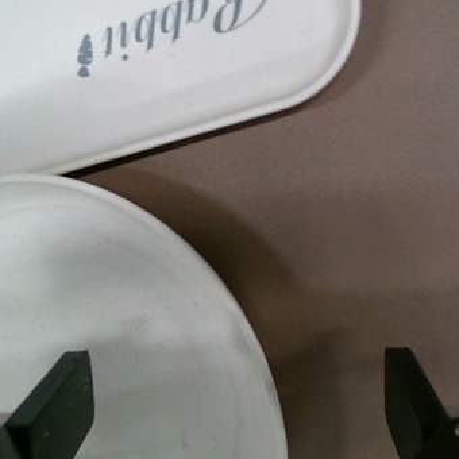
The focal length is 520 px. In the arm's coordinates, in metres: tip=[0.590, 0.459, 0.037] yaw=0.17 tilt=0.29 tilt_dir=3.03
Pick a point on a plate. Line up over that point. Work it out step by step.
Plate: pixel (16, 270)
Spot straight below the gripper: (260, 336)
Offset right in the image ≈ -0.110 m
Offset up in the image ≈ 0.017 m
Image right, in the arm's axes = (cos(yaw), sin(yaw)) = (cos(0.17), sin(0.17)) = (0.986, 0.169)
Image up, in the arm's axes = (-sin(yaw), cos(yaw)) = (-0.169, 0.986)
Move = offset right × image right + offset up × image up = -0.110 × (0.986, 0.169) + 0.017 × (-0.169, 0.986) = (-0.111, -0.002) m
New position = tip + move = (0.590, 0.459) + (-0.111, -0.002) = (0.479, 0.457) m
Distance to move = √((-0.111)² + (-0.002)²) = 0.111 m
Lined up to begin with (within 0.02 m)? 0.111 ≥ 0.02, so no
